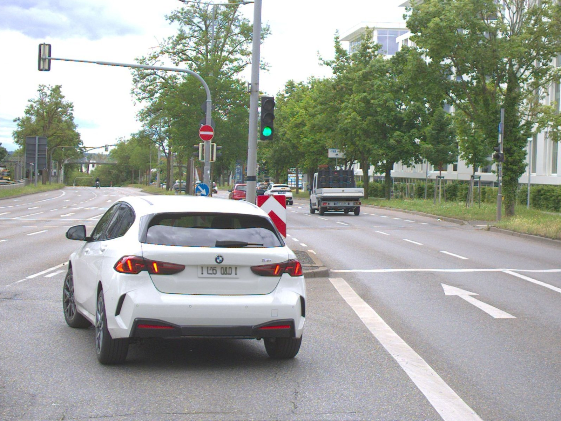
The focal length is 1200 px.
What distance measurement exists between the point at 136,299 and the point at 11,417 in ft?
5.07

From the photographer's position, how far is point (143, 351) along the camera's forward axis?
376 inches

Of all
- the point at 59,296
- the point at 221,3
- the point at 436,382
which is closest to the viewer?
the point at 436,382

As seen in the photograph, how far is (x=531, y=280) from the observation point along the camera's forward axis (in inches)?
789

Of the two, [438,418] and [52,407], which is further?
[52,407]

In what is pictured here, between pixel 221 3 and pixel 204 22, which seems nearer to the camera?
pixel 221 3

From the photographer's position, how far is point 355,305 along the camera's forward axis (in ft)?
53.3

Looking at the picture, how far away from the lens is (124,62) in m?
43.2

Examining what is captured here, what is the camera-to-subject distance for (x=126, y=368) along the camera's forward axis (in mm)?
9882

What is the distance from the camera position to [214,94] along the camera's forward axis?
4989cm

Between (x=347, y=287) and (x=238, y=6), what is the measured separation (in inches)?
1858

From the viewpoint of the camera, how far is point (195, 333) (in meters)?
9.53

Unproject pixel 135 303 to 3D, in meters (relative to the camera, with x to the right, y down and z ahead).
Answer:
(-1.16, 0.74, 9.57)

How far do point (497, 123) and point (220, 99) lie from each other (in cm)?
1147

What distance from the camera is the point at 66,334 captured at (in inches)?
503

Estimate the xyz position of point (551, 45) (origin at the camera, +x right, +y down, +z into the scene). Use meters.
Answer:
(11.07, -6.70, 48.89)

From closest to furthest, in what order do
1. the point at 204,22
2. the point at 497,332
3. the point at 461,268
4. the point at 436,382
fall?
1. the point at 436,382
2. the point at 497,332
3. the point at 461,268
4. the point at 204,22

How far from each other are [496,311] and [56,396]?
756 centimetres

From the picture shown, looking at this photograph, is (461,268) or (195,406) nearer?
(195,406)

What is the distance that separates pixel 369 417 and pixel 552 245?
77.7ft

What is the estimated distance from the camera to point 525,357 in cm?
1147

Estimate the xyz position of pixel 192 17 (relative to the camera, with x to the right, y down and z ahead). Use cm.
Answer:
(-465, -1013, 6341)

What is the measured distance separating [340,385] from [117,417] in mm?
2115
